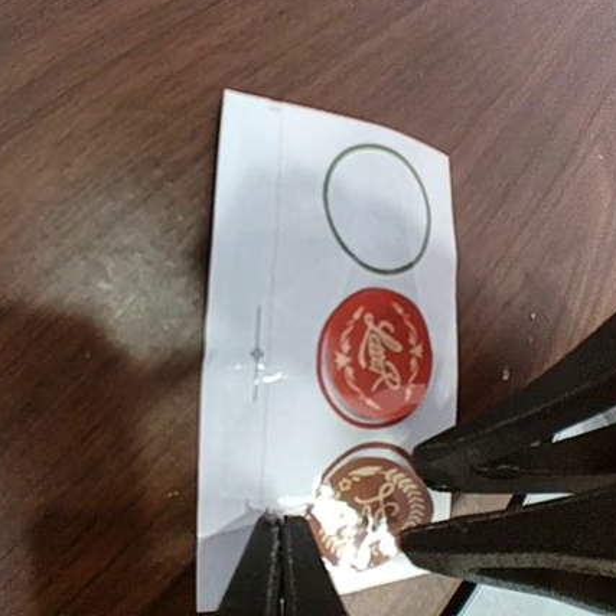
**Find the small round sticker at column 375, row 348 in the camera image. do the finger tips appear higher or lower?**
The finger tips are lower in the camera image.

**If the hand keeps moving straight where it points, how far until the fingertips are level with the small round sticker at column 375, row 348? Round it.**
Around 3cm to go.

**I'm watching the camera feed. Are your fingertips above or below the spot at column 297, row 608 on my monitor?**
The fingertips appear above the spot at column 297, row 608 in the shot.

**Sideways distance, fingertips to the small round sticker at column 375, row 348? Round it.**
2cm right.

